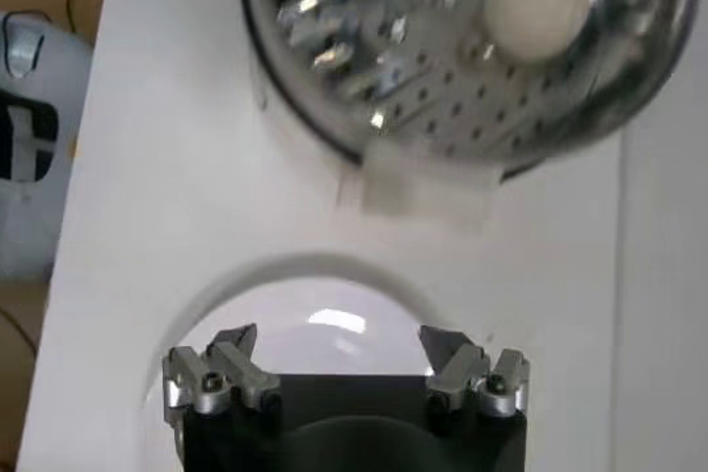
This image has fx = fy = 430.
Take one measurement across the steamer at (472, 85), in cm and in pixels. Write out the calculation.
Physical size ~ 24.5 cm
Edge pixels: (273, 85), (664, 85)
Size in the image = 664 - 273 = 391 px
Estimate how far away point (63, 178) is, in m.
0.873
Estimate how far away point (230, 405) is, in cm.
14.6
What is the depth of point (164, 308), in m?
0.415
